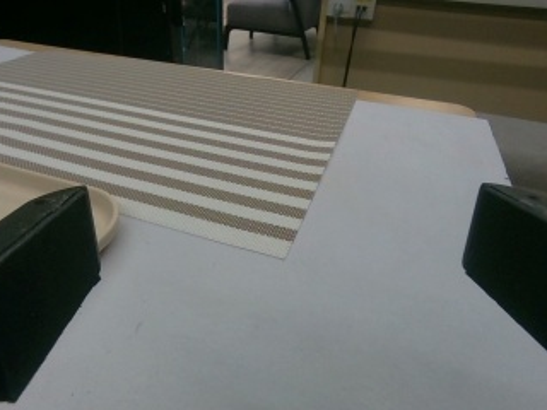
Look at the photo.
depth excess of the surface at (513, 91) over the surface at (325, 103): 40.1 in
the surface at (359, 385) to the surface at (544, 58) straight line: 63.5 in
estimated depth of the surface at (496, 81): 55.8 in
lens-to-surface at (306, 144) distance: 12.5 in
